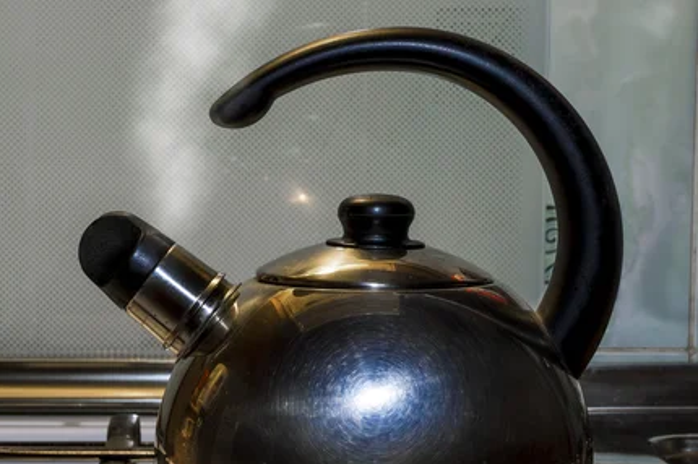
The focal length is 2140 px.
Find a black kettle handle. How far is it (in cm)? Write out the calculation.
Position in the image: (529, 116)
Edge pixels: (328, 38), (620, 258)
Span in pixels = √((620 - 328)² + (258 - 38)²) = 366 px
Real span ≈ 16.2 cm
Distance from the camera = focal length · real span / span in pixels = 2140 · 16.2 / 366 = 94.7 cm
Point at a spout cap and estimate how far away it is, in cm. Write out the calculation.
Position in the image: (120, 253)
Edge pixels: (101, 287), (143, 221)
Span in pixels = √((143 - 101)² + (287 - 221)²) = 78 px
Real span ≈ 3.5 cm
Distance from the camera = focal length · real span / span in pixels = 2140 · 3.5 / 78 = 96.0 cm
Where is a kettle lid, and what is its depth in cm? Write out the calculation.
Position in the image: (372, 253)
Edge pixels: (258, 270), (484, 271)
Span in pixels = √((484 - 258)² + (271 - 270)²) = 226 px
Real span ≈ 10.1 cm
Distance from the camera = focal length · real span / span in pixels = 2140 · 10.1 / 226 = 95.6 cm
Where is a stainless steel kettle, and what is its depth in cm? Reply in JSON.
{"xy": [377, 364], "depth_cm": 90.6}
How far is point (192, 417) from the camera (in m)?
0.94
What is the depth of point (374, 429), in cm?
89.4
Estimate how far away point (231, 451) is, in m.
0.91
